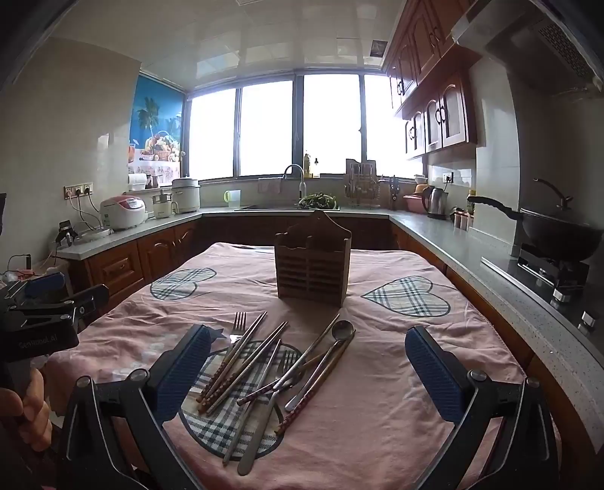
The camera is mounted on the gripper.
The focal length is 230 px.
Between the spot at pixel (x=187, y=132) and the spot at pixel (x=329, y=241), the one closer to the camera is the spot at pixel (x=329, y=241).
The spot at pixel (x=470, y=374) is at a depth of 0.06 metres.
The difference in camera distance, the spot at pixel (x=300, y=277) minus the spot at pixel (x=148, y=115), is -1.07 metres.
